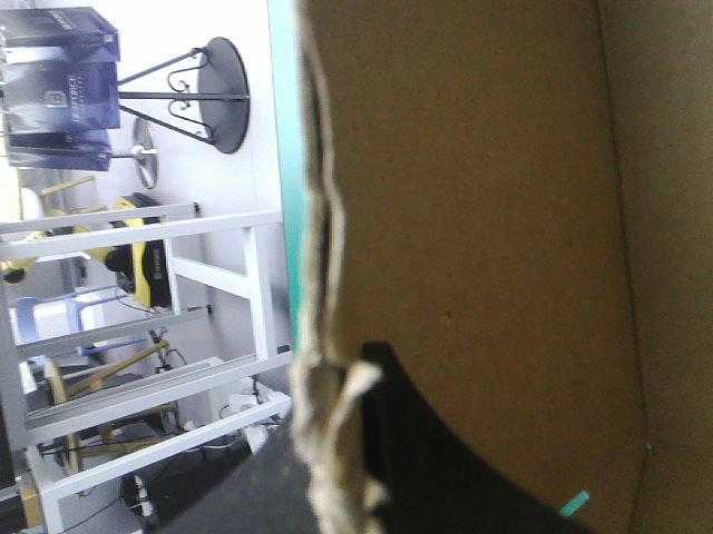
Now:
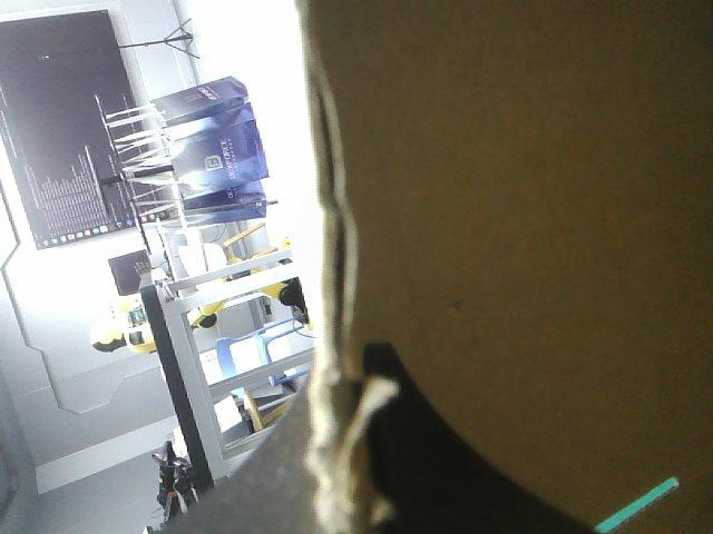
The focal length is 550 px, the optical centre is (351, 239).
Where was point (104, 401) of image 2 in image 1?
out of view
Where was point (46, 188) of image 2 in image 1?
out of view
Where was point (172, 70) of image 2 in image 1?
out of view
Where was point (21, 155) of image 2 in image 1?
out of view
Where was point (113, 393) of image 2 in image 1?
out of view
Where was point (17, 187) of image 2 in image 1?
out of view
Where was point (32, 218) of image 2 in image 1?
out of view
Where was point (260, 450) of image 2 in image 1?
on the gripper
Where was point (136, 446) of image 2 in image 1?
out of view
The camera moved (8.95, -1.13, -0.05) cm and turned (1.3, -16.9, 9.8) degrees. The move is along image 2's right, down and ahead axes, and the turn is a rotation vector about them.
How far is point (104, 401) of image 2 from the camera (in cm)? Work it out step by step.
In image 1: out of view, so can't triangulate
Depth ≈ 531.3 cm
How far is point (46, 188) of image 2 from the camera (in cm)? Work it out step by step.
In image 1: out of view, so can't triangulate
Depth ≈ 496.8 cm
